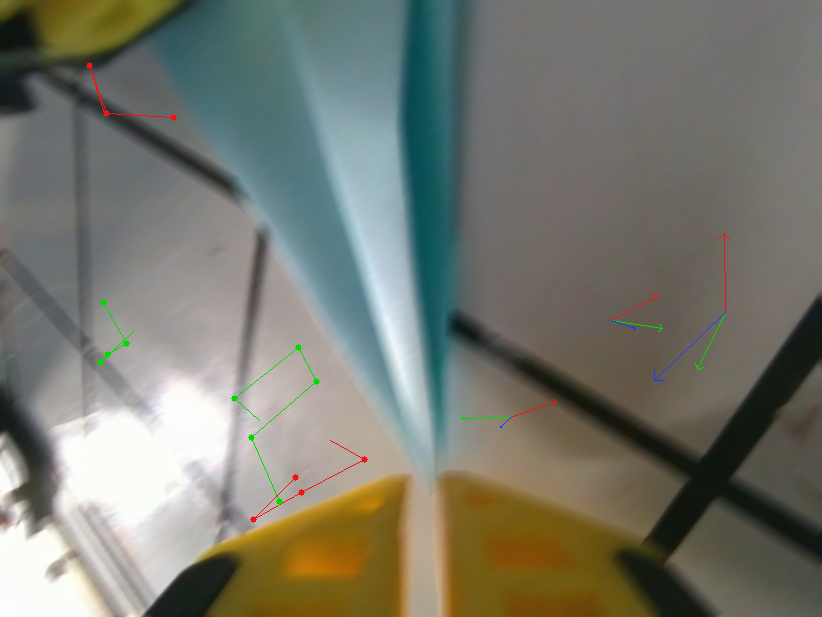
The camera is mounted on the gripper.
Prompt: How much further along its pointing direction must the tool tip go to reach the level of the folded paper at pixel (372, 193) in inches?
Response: 0.9 inches.

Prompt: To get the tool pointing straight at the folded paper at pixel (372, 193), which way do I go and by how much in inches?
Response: Left 0.3 inches; up 2.0 inches.

